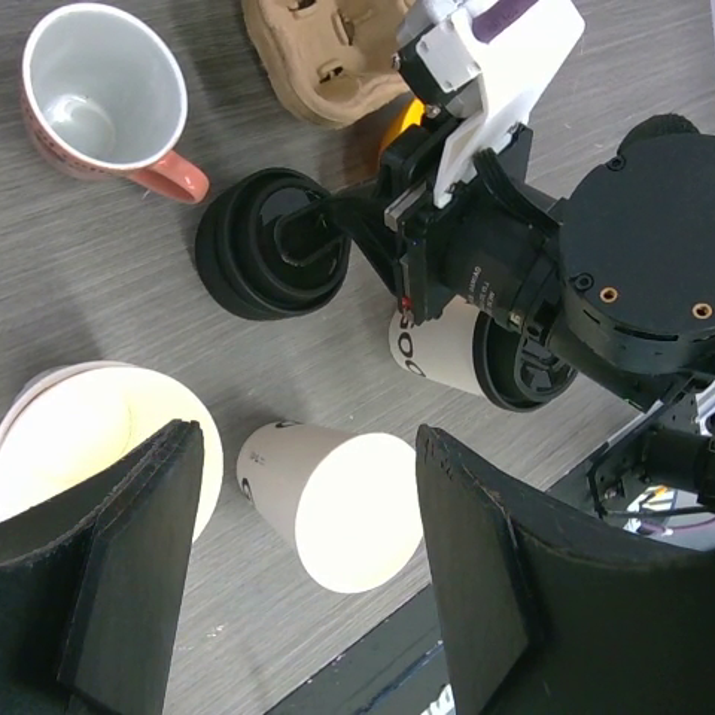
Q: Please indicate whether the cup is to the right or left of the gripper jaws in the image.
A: left
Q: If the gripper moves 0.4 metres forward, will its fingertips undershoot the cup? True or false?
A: false
